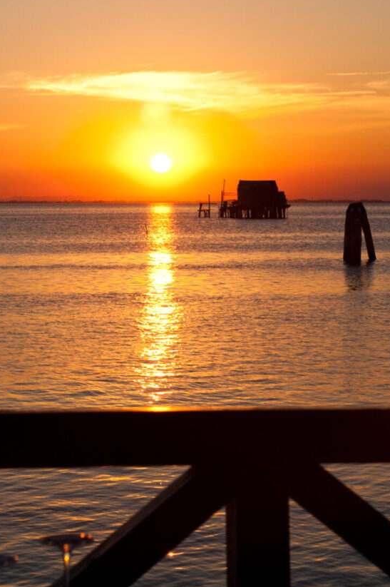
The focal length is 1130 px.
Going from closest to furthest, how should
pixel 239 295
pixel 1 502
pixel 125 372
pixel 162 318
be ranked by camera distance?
1. pixel 1 502
2. pixel 125 372
3. pixel 162 318
4. pixel 239 295

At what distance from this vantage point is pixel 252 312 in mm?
32654

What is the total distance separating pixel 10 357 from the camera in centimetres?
2167

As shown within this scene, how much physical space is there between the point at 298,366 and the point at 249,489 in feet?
60.4

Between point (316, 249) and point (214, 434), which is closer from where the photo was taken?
point (214, 434)

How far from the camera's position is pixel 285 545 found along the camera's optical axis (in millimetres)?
3113

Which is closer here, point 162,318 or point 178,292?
point 162,318

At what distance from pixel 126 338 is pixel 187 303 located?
10049 millimetres

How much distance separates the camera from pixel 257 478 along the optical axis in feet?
10.2

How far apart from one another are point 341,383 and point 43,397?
17.2 feet

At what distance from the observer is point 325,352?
2368 cm

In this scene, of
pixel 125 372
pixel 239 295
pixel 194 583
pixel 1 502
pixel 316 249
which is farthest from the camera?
pixel 316 249

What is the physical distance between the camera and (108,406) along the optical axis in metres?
16.9

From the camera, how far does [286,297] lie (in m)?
38.3

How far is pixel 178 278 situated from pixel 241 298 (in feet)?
37.4

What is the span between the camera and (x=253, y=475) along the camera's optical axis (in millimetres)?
3113

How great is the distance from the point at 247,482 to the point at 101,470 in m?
10.1

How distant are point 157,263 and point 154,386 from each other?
43.3 meters

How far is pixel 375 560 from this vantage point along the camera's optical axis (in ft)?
10.3

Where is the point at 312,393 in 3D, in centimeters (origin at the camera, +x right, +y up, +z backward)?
(187, -157, -1837)

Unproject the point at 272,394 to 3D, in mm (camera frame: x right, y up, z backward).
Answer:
(1217, -1571, -18136)

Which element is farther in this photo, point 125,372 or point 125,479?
point 125,372

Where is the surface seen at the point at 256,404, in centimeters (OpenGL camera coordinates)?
(95, -172, -1807)
